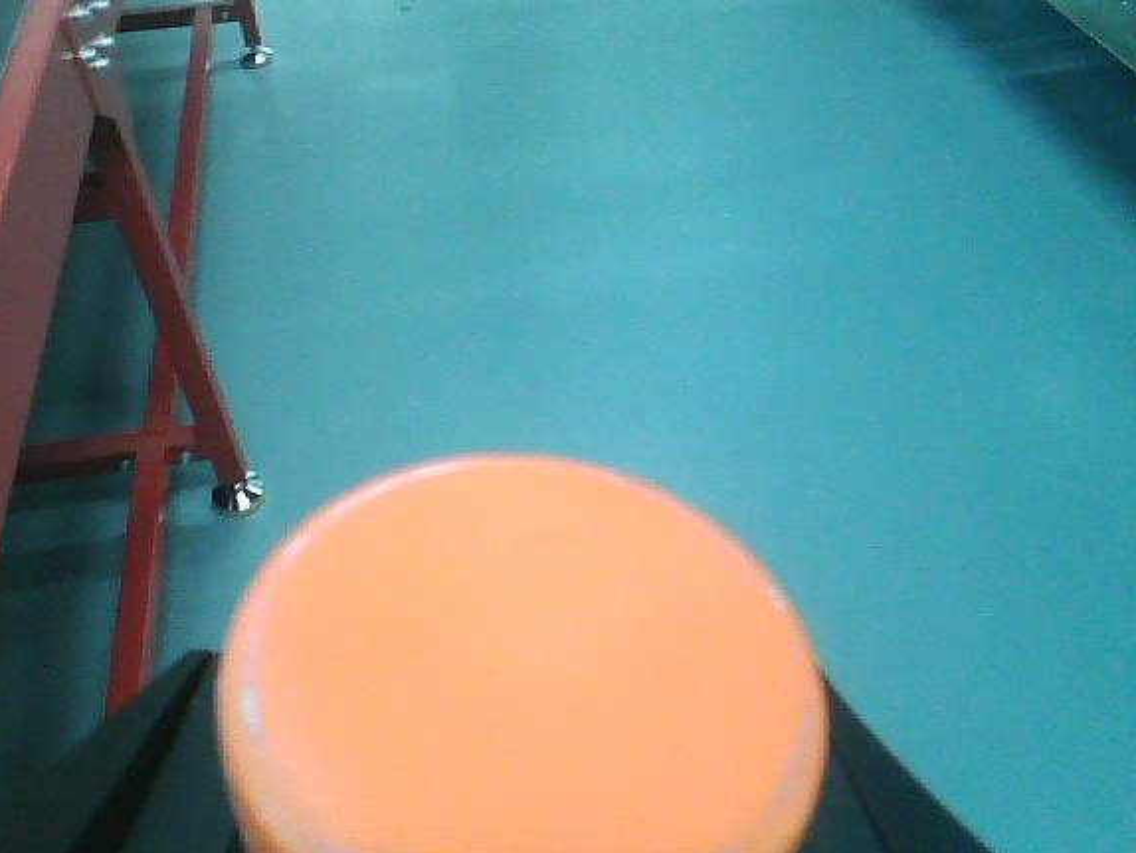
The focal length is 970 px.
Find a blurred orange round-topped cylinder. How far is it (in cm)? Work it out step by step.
Location: (523, 673)
Edges: (218, 702), (826, 702)
Apparent span = 826 - 218 = 608 px
Real span: about 5.2 cm
Distance = focal length * real span / apparent span = 970 * 5.2 / 608 = 8.3 cm
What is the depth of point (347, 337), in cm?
172.4
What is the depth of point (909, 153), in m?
1.919
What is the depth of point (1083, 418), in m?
1.400
